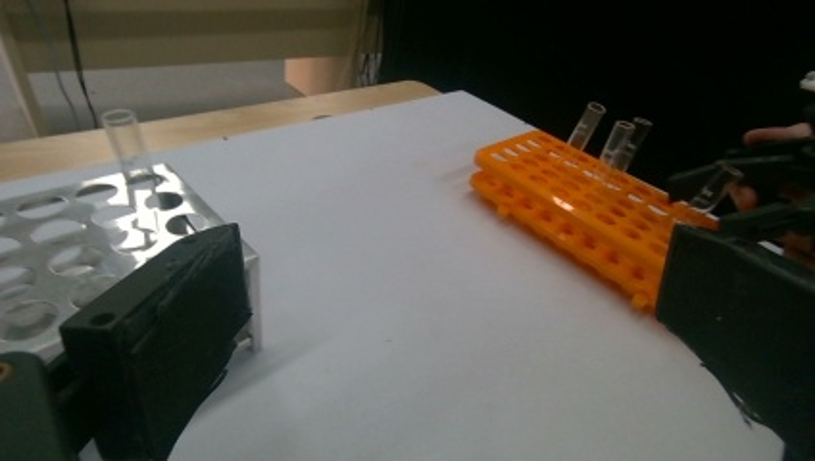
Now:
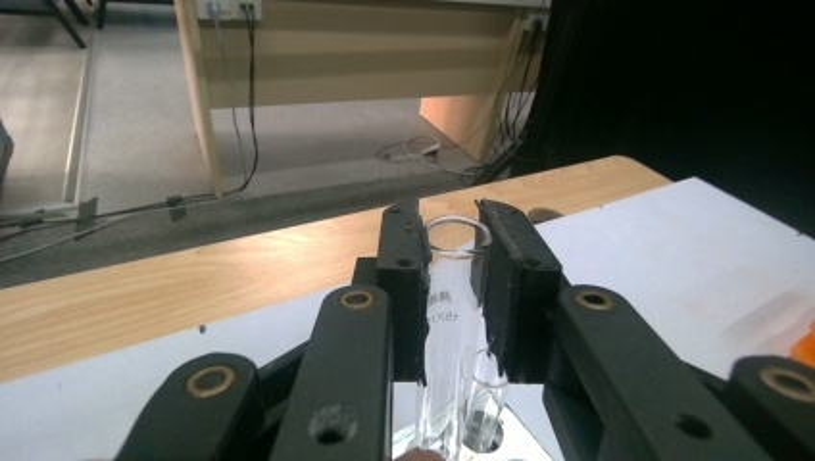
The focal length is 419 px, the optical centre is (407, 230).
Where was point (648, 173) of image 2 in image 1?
[427, 90]
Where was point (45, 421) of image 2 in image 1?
out of view
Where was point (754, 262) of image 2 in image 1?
[480, 139]
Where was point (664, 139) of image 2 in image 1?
[488, 84]
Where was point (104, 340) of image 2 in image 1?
out of view
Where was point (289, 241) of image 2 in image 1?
[69, 142]
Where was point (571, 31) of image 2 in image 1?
out of view
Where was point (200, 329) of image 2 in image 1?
out of view
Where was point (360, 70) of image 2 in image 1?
[204, 30]
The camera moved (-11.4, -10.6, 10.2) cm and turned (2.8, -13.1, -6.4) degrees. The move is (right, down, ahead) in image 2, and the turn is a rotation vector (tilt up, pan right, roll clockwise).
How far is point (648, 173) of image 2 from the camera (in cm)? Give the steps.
Same point in image 1: (427, 90)
Lens distortion: small
Corrected for the turn = (427, 90) rotated by (-2.8, 13.1, 6.4) degrees = (540, 116)
Parallax in x = 540 - 648 = -108 px
Pixels from centre = 540 - 407 = 133 px
Depth = (focal length * move right - pixels from centre * move ahead) / parallax = (419 * (-11.4) - 133 * 10.2) / (-108) = (-4776.6 - 1356.6) / (-108) = -6133.2 / (-108) = 56.8 cm
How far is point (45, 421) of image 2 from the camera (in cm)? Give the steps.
Same point in image 1: out of view, so can't triangulate
Depth: about 21.0 cm
